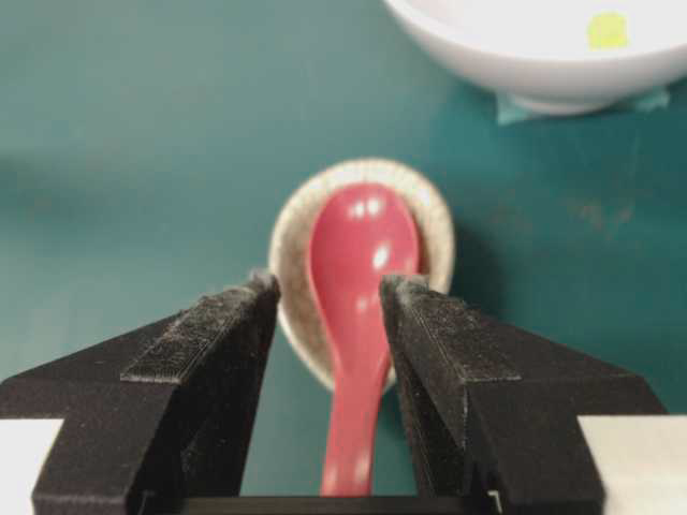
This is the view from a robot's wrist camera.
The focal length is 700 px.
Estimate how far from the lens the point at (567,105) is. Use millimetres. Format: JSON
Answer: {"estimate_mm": 271}
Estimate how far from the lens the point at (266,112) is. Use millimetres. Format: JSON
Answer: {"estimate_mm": 330}
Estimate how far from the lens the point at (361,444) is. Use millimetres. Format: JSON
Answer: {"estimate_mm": 189}
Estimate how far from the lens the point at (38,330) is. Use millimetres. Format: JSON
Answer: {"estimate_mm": 285}
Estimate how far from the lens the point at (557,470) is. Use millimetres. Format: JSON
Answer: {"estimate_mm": 74}
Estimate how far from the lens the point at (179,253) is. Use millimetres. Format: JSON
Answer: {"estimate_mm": 292}
